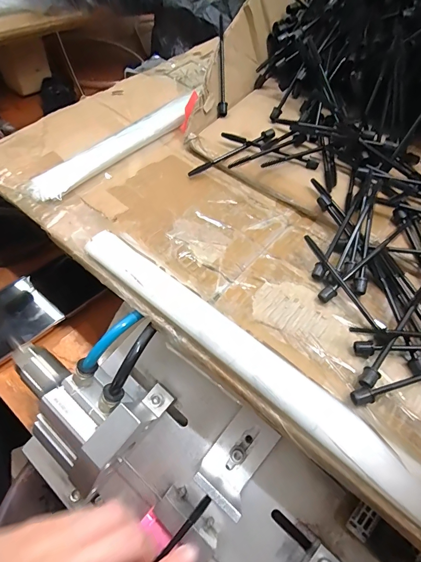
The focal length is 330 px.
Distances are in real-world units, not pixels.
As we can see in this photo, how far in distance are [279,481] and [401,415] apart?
0.112 metres

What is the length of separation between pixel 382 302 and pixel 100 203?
0.251 m

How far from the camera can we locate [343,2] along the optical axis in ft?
1.126

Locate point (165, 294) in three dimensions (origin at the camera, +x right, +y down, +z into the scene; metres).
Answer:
(-0.032, 0.010, 0.238)

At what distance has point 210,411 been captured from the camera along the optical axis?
286 millimetres

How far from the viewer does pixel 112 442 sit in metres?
0.220

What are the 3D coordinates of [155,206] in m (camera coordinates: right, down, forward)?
(-0.049, -0.067, 0.301)

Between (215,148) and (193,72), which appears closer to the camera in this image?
(215,148)

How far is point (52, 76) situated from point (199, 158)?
0.445m

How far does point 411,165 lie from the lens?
334 millimetres

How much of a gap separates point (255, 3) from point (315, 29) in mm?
77

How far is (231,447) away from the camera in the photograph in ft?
0.889

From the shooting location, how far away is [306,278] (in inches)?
10.65

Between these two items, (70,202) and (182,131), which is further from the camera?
(182,131)

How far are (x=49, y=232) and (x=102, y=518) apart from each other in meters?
0.212

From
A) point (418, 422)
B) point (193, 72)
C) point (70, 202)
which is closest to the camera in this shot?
point (418, 422)

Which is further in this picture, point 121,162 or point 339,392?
point 121,162

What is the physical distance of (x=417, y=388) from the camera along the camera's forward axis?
0.225 m

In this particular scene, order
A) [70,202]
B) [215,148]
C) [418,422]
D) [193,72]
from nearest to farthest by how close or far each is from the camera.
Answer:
[418,422], [70,202], [215,148], [193,72]

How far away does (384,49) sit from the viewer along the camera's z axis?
0.315 m

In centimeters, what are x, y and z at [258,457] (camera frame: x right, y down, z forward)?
(3.8, 14.0, 26.6)

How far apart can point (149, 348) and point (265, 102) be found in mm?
309

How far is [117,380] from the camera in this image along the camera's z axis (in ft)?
0.757
